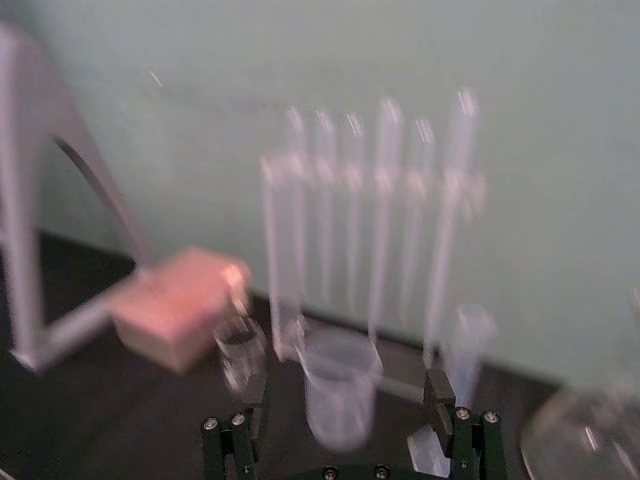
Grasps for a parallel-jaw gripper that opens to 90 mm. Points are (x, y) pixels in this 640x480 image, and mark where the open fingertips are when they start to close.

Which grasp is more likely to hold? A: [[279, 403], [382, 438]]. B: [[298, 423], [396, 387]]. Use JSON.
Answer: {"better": "B", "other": "slips"}

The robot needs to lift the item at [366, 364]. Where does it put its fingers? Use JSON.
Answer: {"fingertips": [[287, 385], [390, 389]]}

